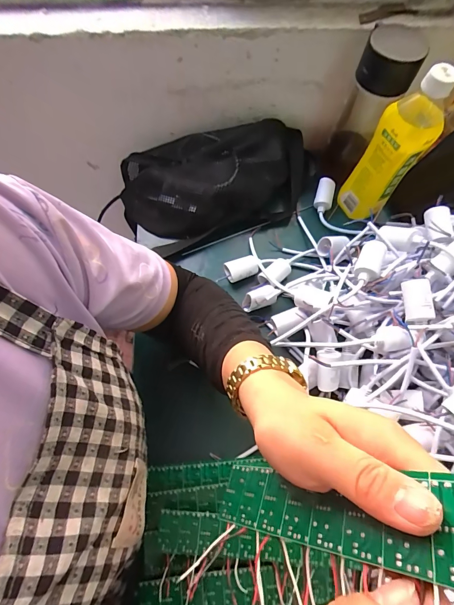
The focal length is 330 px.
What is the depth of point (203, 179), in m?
0.460
